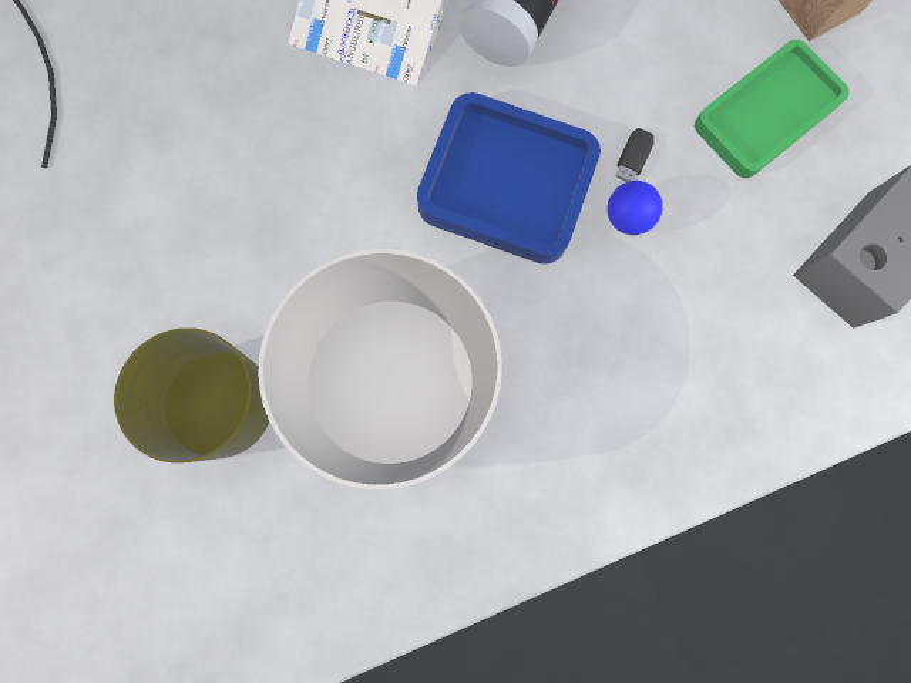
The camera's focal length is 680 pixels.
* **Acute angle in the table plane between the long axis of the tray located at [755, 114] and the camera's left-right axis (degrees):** 39
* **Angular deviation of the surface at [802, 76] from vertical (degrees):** 90
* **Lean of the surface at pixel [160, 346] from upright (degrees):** 3
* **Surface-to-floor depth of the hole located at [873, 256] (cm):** 1.3
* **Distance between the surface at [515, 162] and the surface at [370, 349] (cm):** 18.0
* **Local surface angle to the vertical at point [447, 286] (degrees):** 6
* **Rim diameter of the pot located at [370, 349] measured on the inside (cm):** 14.4
